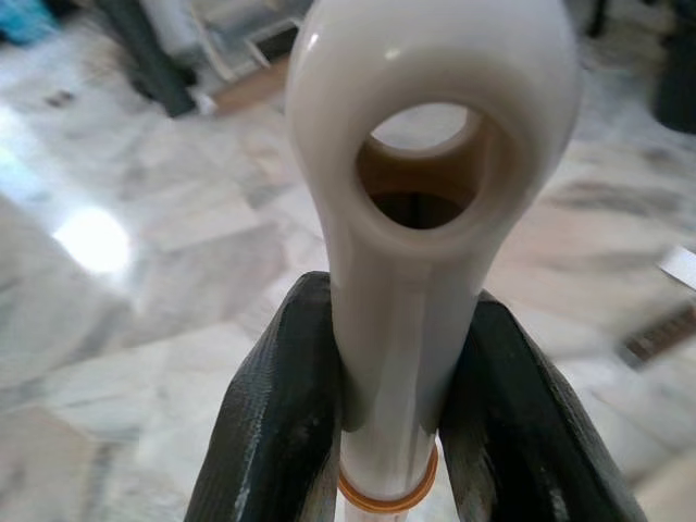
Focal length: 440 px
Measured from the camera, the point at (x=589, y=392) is 822mm away.
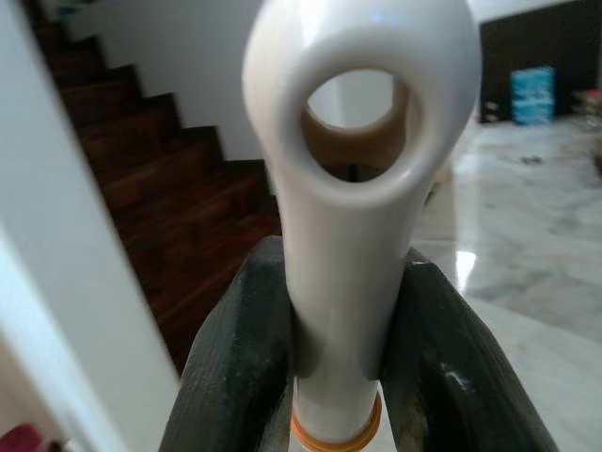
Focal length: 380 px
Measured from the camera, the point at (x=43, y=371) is 788mm away.
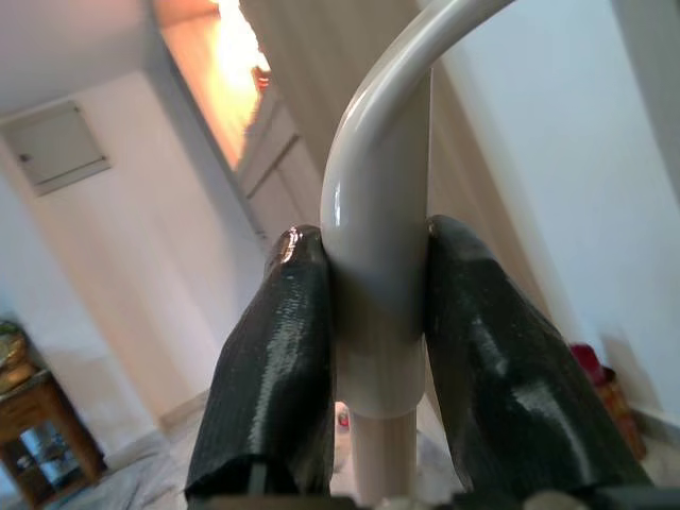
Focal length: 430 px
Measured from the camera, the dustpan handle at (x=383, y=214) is 75mm away.
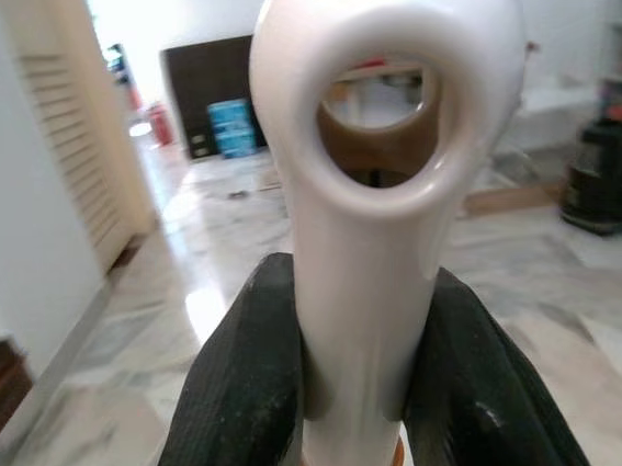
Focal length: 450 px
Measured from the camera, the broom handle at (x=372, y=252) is 57mm away.
